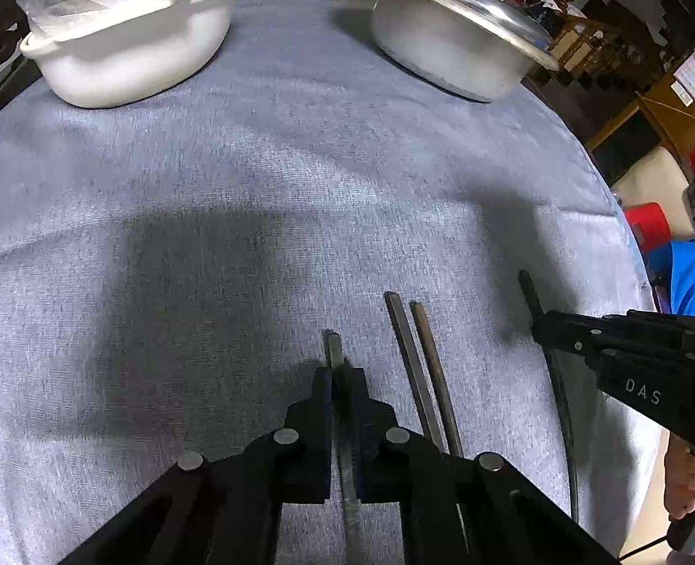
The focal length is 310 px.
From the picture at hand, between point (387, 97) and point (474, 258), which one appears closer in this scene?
point (474, 258)

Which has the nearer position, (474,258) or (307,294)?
(307,294)

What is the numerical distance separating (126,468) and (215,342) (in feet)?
0.239

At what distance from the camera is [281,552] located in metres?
0.091

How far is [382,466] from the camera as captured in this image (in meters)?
0.069

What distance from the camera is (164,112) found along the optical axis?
154 millimetres

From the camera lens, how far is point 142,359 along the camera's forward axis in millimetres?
106

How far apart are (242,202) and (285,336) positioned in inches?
2.83

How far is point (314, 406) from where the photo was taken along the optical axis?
93 millimetres

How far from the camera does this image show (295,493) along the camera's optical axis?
0.204 ft

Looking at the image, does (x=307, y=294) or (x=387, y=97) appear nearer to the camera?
(x=307, y=294)

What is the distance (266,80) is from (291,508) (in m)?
0.267

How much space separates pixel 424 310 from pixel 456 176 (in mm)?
110

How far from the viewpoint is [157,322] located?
11.4cm

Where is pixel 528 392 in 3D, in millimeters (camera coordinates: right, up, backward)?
(113, -66, -156)

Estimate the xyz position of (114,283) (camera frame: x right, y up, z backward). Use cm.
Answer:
(-10.9, 0.1, -11.2)

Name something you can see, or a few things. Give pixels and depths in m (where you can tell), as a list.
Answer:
- single chopstick (334,348): 0.133 m
- grey cloth (236,207): 0.144 m
- lidded metal pot (459,42)
- white bowl (137,42)

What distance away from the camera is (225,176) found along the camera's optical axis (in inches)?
5.84
